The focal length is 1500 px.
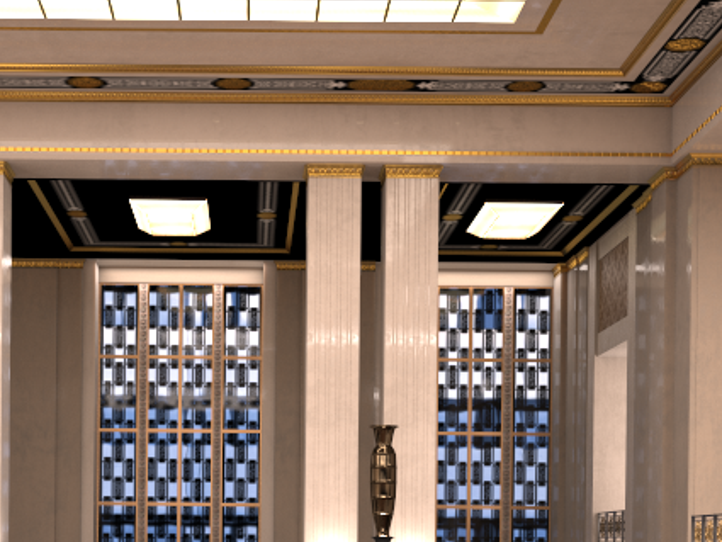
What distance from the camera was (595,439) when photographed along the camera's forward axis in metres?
25.0

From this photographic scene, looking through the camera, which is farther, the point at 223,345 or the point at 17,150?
the point at 223,345

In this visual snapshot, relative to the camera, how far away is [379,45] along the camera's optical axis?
18.9 m

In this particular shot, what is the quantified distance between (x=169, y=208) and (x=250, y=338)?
16.4 feet

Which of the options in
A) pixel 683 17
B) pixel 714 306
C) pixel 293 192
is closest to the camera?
pixel 683 17

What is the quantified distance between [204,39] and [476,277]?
413 inches

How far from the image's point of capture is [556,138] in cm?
2068

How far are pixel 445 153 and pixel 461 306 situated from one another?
302 inches

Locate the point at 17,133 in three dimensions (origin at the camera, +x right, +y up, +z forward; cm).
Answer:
(-454, 180, 2018)

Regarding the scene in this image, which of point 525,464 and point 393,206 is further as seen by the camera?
point 525,464

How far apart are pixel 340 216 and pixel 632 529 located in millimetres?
6393

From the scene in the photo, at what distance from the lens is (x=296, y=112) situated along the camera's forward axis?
807 inches

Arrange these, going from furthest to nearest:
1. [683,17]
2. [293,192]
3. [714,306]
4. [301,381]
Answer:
[301,381], [293,192], [714,306], [683,17]

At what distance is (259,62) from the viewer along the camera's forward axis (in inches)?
767

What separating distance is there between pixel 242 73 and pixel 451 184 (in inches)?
160

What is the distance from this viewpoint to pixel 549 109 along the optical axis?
20.7 metres

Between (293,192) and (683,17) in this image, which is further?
(293,192)

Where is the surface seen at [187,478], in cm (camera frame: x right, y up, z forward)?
(-313, -371, 2694)

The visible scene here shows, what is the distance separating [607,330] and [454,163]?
17.8 ft

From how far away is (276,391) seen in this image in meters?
26.7

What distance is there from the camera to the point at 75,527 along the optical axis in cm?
2601

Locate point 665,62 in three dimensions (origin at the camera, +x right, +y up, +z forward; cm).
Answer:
(367, 246, 1946)

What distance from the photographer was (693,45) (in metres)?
18.9
